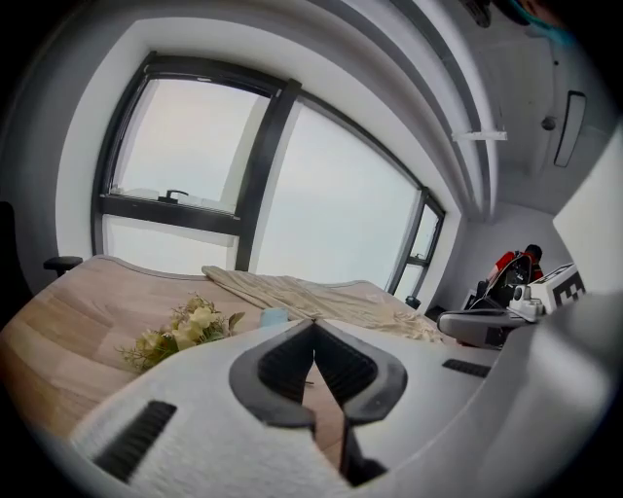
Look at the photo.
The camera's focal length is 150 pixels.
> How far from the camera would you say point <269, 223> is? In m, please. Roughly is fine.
It's roughly 0.85 meters from the lens.
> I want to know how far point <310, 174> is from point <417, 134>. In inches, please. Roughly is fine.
It's about 33 inches.
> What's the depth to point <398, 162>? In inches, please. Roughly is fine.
44 inches, roughly.
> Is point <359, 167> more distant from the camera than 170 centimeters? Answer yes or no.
no
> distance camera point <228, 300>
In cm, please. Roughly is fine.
Around 38 centimeters.
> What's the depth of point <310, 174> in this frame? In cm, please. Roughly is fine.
Roughly 88 centimeters from the viewpoint.
